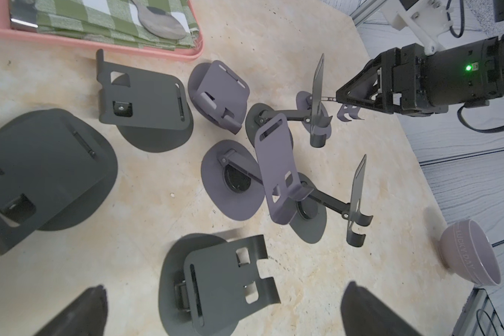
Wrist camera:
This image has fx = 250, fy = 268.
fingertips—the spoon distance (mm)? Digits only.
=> 254
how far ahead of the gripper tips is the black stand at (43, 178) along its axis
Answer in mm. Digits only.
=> 76
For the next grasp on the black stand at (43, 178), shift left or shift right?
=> left
